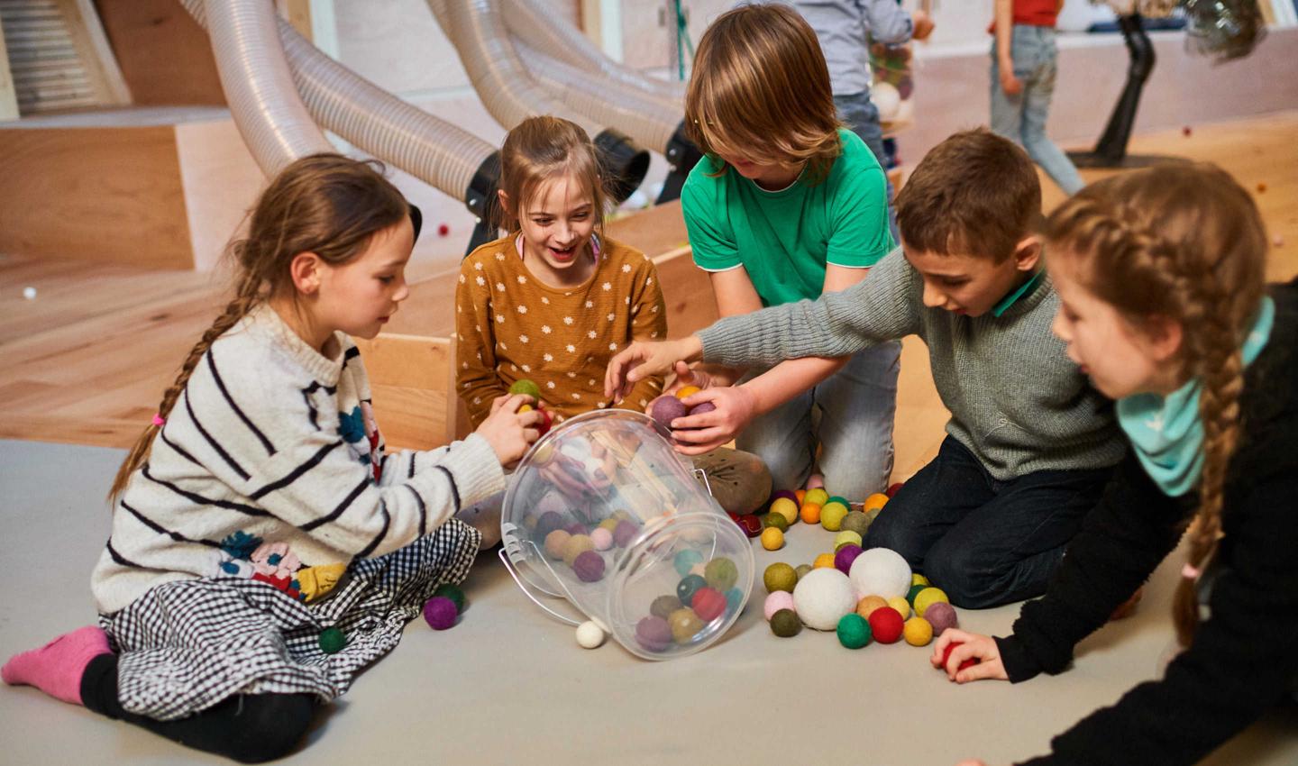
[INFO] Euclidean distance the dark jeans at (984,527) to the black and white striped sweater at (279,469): 84 centimeters
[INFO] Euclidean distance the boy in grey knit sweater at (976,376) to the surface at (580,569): 53 centimeters
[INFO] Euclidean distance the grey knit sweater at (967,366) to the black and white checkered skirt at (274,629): 87 centimeters
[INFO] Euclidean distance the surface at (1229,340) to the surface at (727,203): 90 centimeters
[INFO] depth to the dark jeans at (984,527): 214 centimeters
